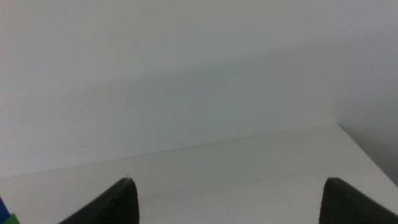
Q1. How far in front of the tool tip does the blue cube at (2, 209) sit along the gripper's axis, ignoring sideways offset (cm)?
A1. That'd be 17.7 centimeters.

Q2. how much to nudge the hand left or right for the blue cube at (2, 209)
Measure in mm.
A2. I'd say 239 millimeters left.

